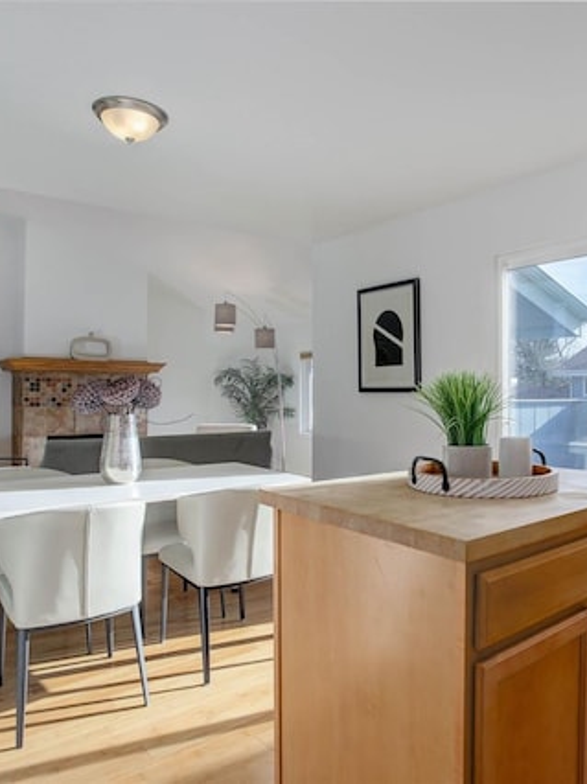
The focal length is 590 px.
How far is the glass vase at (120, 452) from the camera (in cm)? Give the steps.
Opposite edges: (121, 413), (120, 484)
Physical size ≈ 32.4 cm
Apparent size = √((121 − 120)² + (484 − 413)²) = 71 px
Distance = focal length × physical size / apparent size = 590 × 32.4 / 71 = 269.2 cm
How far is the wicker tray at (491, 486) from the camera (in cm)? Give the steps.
Opposite edges: (410, 476), (558, 484)
Physical size ≈ 34.6 cm
Apparent size = √((558 − 410)² + (484 − 476)²) = 148 px
Distance = focal length × physical size / apparent size = 590 × 34.6 / 148 = 137.9 cm
